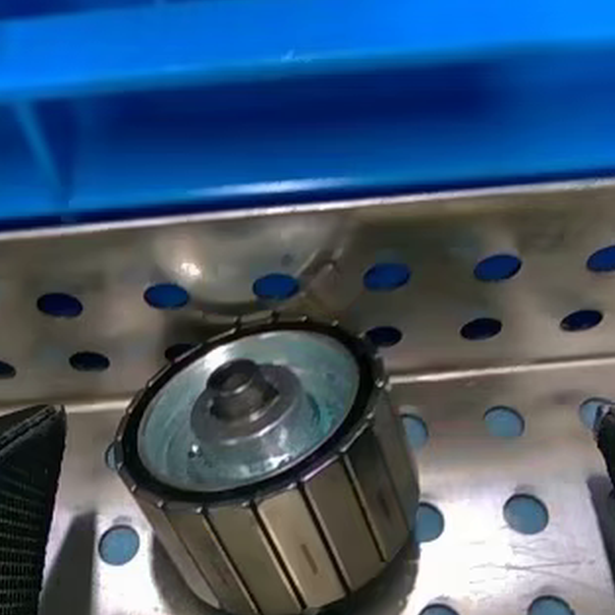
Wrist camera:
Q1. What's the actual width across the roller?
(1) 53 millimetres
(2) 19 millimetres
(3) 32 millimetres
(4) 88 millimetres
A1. (3)

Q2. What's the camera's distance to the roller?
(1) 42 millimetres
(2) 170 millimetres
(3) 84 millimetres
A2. (3)

